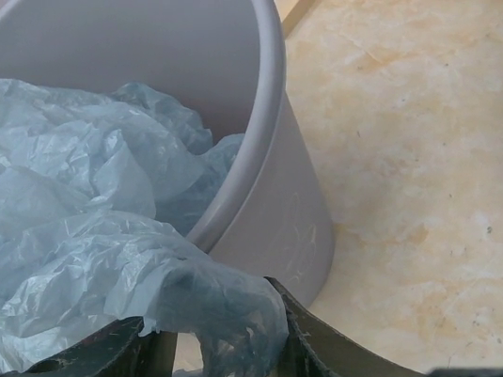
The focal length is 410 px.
Are my fingertips within 50 cm of the trash bin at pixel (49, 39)?
yes
Is the crinkly trash bag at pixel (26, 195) left or right of the robot hand?
left
How far does the TCP still need to travel forward to reach the level of the crinkly trash bag? In cm, please. Number only.
4.6
